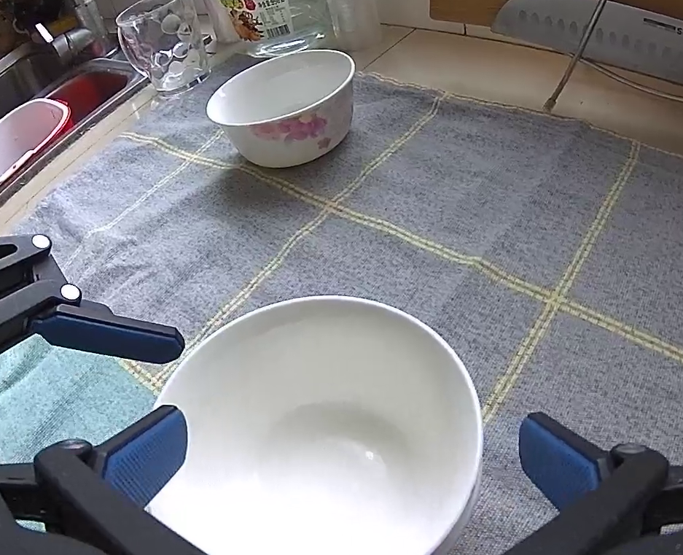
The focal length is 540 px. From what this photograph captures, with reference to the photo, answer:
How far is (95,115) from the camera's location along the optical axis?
0.526m

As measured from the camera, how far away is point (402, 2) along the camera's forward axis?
509 millimetres

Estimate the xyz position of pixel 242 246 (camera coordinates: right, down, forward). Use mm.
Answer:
(-63, -20, 342)

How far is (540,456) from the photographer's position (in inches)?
4.46

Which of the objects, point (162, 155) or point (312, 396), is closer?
point (312, 396)

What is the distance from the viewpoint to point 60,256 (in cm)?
37.6

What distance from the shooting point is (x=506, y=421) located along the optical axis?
0.230 meters

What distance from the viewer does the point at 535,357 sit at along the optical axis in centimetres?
24.8

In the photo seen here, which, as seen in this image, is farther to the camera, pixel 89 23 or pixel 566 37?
pixel 89 23

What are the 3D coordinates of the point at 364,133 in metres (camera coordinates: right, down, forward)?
(0.016, -0.107, 0.394)

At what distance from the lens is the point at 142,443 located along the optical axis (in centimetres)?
10.5

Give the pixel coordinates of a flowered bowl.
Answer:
(286, 106)

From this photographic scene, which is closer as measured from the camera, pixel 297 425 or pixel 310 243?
pixel 297 425

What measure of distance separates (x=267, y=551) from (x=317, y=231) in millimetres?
222

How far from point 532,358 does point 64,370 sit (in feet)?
0.882

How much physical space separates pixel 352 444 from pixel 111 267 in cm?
25.4

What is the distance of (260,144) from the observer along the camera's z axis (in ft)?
1.151

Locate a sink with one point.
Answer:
(2, 110)

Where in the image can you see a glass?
(162, 36)

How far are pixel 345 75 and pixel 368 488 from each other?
304mm
